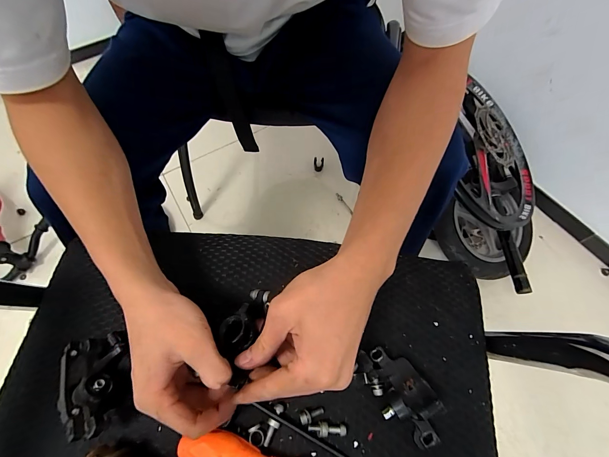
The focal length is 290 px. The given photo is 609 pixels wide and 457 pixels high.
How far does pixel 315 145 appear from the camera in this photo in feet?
3.122

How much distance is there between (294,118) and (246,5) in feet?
0.873

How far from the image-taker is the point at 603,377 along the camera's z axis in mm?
176

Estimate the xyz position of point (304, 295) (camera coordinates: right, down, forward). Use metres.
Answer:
(0.000, 0.050, 0.217)

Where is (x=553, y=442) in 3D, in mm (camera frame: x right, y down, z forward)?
(539, 463, 630)

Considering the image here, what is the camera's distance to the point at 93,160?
273 mm

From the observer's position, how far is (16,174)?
1.001 m

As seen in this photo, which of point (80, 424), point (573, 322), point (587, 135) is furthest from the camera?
point (587, 135)

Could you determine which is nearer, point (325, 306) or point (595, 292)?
point (325, 306)

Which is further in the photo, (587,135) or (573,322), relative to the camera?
(587,135)

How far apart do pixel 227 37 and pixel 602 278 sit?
3.464 ft

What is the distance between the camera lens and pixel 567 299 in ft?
2.519

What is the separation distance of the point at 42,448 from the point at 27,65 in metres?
0.326

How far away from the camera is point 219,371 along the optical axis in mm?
213

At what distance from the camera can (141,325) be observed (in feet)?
0.733

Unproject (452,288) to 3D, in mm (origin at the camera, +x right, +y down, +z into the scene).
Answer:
(157, 64, 310)

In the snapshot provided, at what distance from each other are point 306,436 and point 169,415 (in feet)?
0.389

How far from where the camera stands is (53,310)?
0.312 meters

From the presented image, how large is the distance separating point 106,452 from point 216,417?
0.099m

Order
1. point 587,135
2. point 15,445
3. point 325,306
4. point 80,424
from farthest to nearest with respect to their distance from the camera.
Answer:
point 587,135, point 15,445, point 80,424, point 325,306

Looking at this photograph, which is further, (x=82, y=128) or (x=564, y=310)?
(x=564, y=310)

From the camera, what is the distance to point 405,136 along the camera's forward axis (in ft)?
0.828

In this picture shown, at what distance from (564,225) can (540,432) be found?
1.772ft
